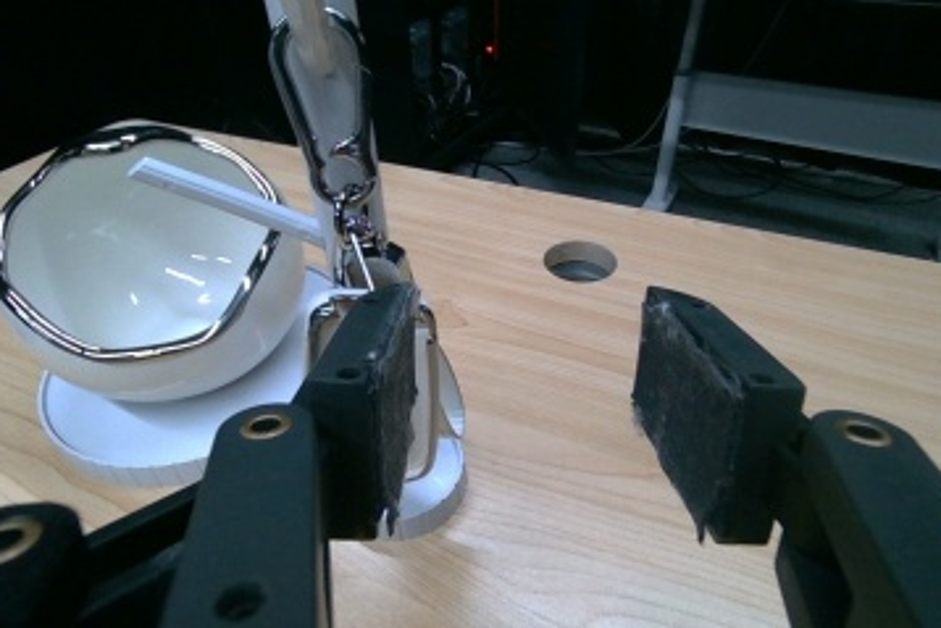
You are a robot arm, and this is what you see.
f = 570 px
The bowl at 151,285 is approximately 13.2 centimetres in width.
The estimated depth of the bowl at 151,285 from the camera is 31.2 centimetres.
